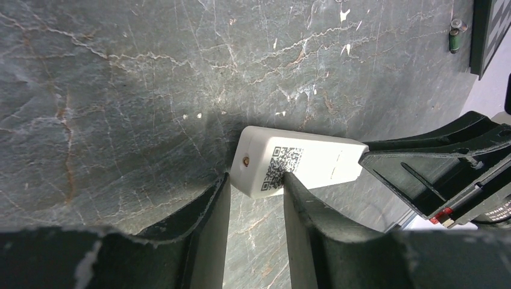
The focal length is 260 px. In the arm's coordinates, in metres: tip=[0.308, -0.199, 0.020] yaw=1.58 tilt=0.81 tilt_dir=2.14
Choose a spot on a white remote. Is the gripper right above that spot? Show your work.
White remote: at (275, 152)
Going straight down, the gripper lands at: (256, 177)
Gap right in the picture ~ 0.003 m
Gap up in the picture ~ 0.021 m
Picture right, in the arm's axes = (cos(yaw), sin(yaw)) = (cos(1.58), sin(1.58)) = (-0.009, 1.000)
Picture up, in the arm's axes = (-sin(yaw), cos(yaw)) = (-1.000, -0.009)
Move = gap right * picture right + gap up * picture up = 0.003 * (-0.009, 1.000) + 0.021 * (-1.000, -0.009) = (-0.021, 0.003) m
Goal = tip + move = (0.308, -0.199) + (-0.021, 0.003) = (0.287, -0.196) m
Distance to move = sqrt((-0.021)**2 + 0.003**2) = 0.021 m
Lined up (within 0.02 m)? 0.021 >= 0.02, so no
